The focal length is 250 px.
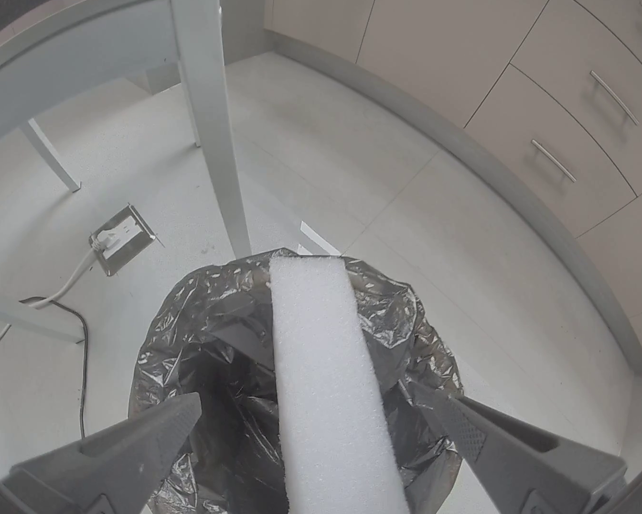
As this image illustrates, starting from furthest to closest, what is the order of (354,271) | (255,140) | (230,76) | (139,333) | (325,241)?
1. (230,76)
2. (255,140)
3. (325,241)
4. (139,333)
5. (354,271)

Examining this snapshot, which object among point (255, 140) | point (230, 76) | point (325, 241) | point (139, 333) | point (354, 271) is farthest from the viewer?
point (230, 76)

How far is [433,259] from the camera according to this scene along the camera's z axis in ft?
1.682

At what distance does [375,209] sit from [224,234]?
32.4 cm

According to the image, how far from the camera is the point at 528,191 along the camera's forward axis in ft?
1.934

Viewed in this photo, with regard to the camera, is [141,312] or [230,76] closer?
[141,312]

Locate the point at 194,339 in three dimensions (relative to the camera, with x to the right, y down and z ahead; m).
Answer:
(-0.077, 0.049, 0.134)

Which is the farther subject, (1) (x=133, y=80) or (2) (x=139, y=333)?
(1) (x=133, y=80)

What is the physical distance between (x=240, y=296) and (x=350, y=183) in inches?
18.55

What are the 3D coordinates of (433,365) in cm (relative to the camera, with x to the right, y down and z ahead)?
(7.8, 7.3, 15.2)

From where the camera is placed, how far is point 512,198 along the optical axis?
25.70 inches

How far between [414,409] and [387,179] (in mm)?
550

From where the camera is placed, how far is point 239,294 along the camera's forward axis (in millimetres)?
150

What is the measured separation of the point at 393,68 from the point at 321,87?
0.255m

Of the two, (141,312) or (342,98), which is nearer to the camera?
(141,312)

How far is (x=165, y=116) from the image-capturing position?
0.570 metres

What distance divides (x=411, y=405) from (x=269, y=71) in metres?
0.998

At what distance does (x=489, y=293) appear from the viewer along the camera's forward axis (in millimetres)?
506

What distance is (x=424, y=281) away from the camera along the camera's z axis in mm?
484

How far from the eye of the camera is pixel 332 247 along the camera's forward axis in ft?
1.570

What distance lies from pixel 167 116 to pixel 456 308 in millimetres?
874

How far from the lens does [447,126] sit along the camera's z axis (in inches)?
25.59

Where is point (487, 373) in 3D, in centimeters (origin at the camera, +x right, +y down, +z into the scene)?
(34.6, 23.3, 42.0)
